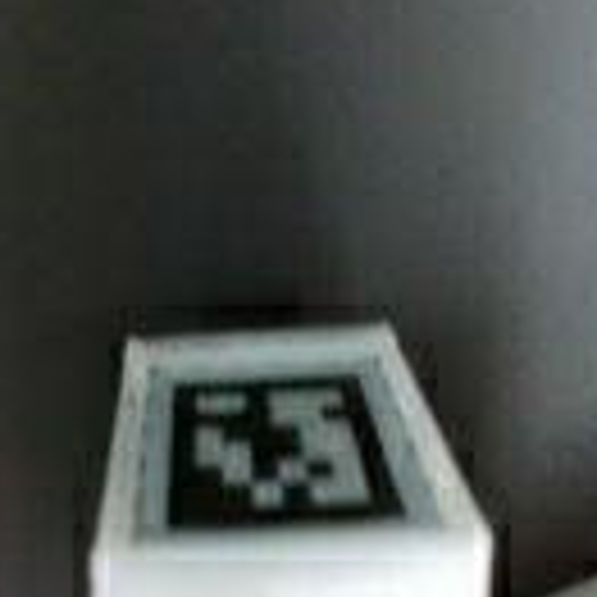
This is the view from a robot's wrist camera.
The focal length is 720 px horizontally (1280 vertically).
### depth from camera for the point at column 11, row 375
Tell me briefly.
It's roughly 9.0 centimetres from the lens.

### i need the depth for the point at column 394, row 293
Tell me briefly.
The point at column 394, row 293 sits about 9.8 centimetres away.

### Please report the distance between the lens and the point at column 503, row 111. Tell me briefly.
That's 9.6 centimetres.

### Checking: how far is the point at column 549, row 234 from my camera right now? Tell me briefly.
It's roughly 10.0 centimetres from the lens.

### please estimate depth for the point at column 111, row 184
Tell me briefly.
That's 8.9 centimetres.

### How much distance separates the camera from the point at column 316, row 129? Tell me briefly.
The point at column 316, row 129 sits about 9.3 centimetres away.

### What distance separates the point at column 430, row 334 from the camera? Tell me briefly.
That's 9.9 centimetres.

